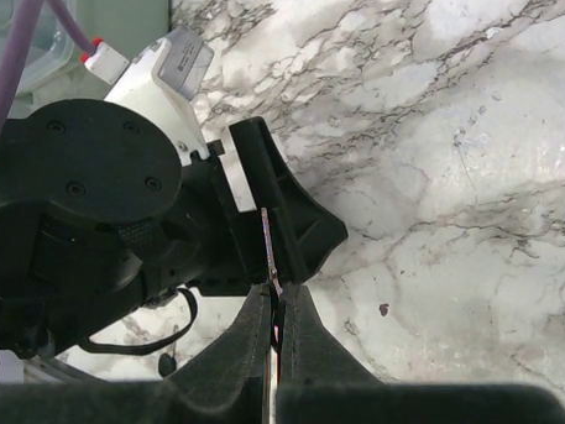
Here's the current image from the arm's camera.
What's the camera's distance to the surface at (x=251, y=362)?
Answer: 0.084 m
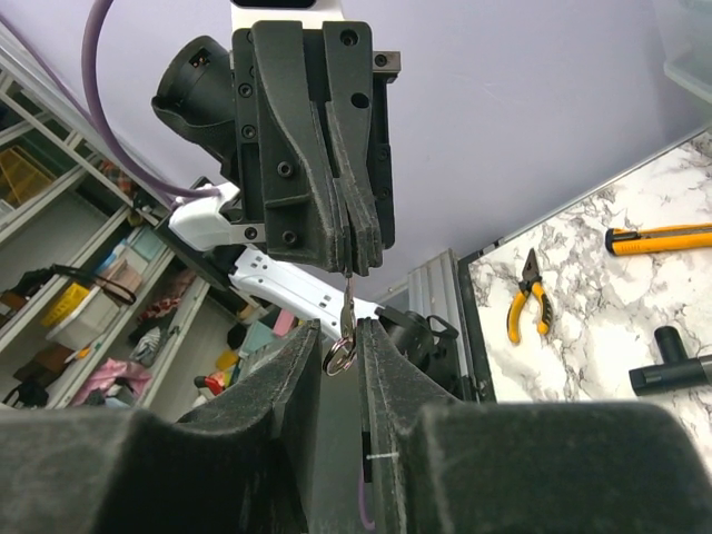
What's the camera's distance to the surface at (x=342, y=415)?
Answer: 0.684 m
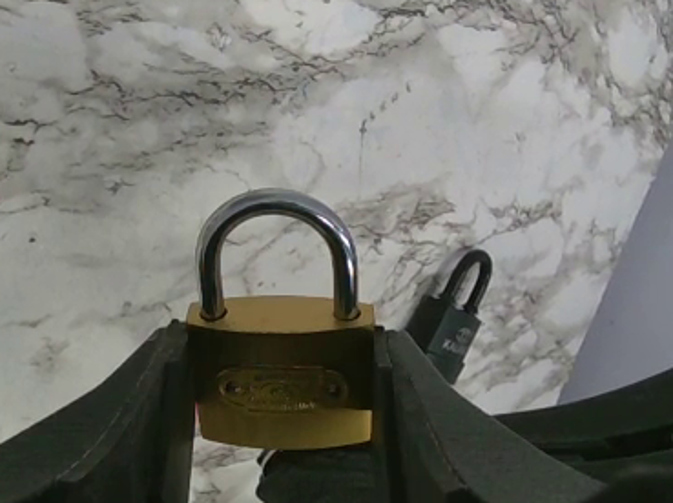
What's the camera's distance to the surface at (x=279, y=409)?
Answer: 0.135 m
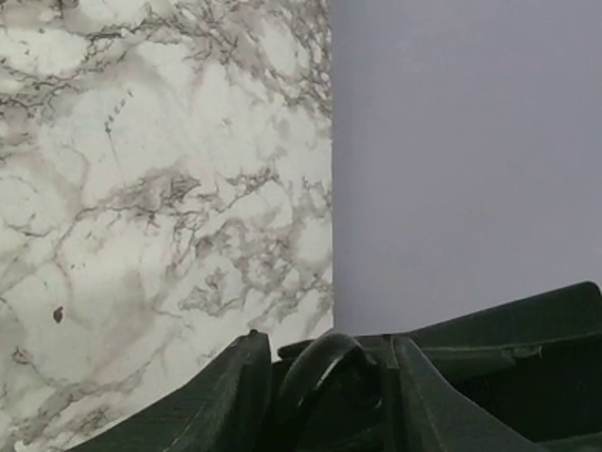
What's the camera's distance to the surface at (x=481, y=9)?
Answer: 0.697 m
